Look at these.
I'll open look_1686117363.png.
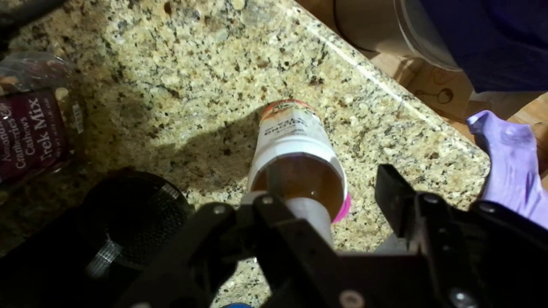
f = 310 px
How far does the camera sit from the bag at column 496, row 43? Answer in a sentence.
In camera coordinates, the bag at column 496, row 43 has a depth of 0.378 meters.
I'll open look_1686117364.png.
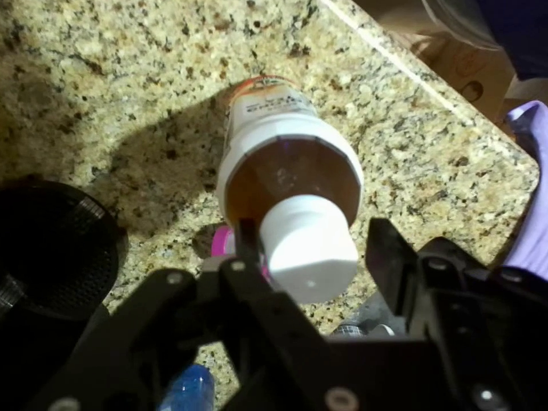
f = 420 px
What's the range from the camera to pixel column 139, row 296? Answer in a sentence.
The range from the camera to pixel column 139, row 296 is 0.108 meters.
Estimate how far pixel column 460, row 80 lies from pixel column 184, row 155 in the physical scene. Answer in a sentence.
Pixel column 184, row 155 and pixel column 460, row 80 sit about 0.863 meters from each other.
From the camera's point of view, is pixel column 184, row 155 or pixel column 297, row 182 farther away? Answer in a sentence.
Comparing pixel column 297, row 182 with pixel column 184, row 155, the object at greater depth is pixel column 184, row 155.
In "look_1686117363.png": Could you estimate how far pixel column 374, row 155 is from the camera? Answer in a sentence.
Pixel column 374, row 155 sits 0.354 meters from the camera.
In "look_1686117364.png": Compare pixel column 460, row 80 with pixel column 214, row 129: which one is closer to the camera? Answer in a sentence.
Between pixel column 460, row 80 and pixel column 214, row 129, the one that comes first in depth is pixel column 214, row 129.
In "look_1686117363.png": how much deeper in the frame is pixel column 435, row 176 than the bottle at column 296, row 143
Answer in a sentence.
The extra depth of pixel column 435, row 176 over the bottle at column 296, row 143 is 0.174 meters.
